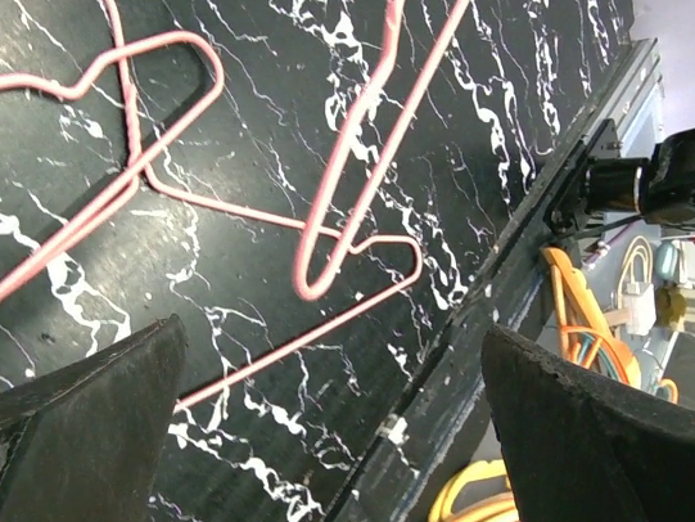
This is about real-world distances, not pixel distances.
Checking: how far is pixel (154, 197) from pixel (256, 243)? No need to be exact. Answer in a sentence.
From pixel (154, 197) to pixel (256, 243) it is 6 centimetres.
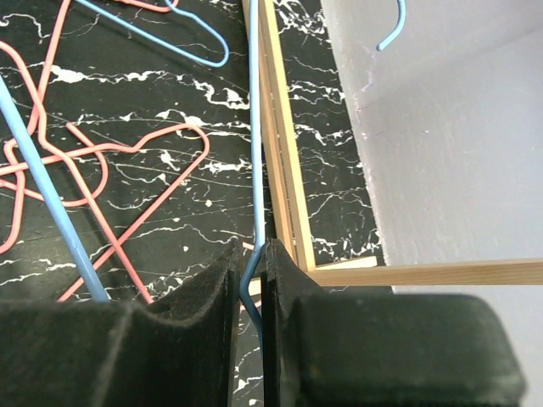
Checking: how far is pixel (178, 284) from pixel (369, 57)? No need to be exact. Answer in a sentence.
From pixel (178, 284) to pixel (369, 57) it is 40 centimetres.
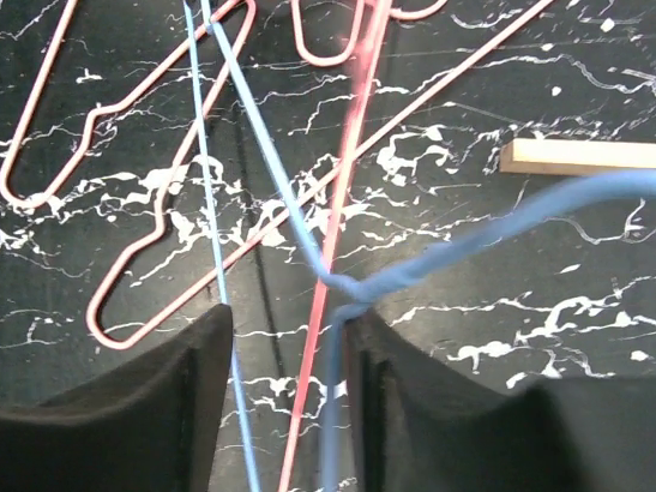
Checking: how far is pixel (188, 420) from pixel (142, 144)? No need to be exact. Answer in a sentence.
From pixel (188, 420) to pixel (142, 144) it is 24 centimetres.
